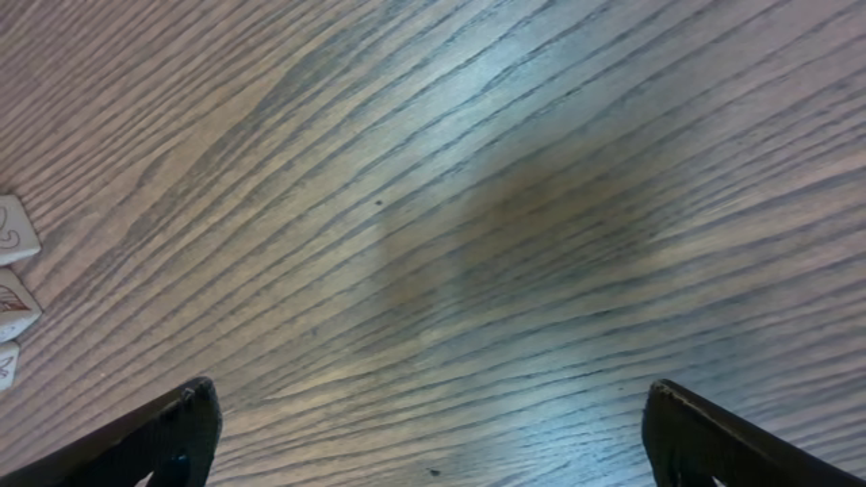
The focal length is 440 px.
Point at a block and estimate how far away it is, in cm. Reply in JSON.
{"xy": [25, 242], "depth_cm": 21.2}
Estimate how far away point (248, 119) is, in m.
0.18
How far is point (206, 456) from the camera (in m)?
0.09
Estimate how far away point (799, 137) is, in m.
0.14
